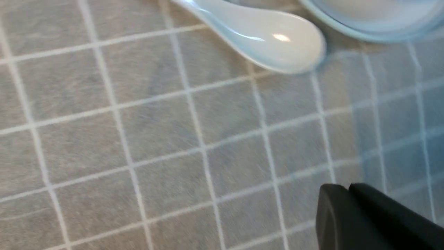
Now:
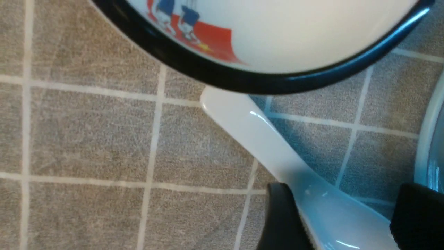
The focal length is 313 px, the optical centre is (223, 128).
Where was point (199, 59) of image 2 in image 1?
out of view
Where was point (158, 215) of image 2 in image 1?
[108, 70]
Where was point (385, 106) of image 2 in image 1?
out of view
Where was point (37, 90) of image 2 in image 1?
out of view
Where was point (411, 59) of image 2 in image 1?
out of view
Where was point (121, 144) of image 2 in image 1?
[58, 22]
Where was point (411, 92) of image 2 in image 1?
out of view
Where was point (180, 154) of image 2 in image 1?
[102, 18]
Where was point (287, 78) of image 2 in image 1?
out of view
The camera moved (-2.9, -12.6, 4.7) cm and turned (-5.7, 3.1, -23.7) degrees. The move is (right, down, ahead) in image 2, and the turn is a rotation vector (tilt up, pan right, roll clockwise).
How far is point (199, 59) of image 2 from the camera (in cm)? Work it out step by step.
In image 1: out of view, so can't triangulate
Estimated depth ≈ 7.5 cm
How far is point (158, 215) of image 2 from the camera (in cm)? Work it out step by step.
In image 1: (108, 70)
Lens distortion: small
With the camera's turn undone = (108, 70) rotated by (5.7, -3.1, 23.7) degrees = (126, -11)
Disparity in y = -11 - 215 = -226 px
Pixels from centre = -11 - 128 = -139 px
Depth = (focal length * move down - pixels from centre * move ahead) / disparity = (313 * (-12.6) - (-139) * 4.7) / (-226) = (-3943.8 - (-653.3)) / (-226) = -3290.5 / (-226) = 14.6 cm
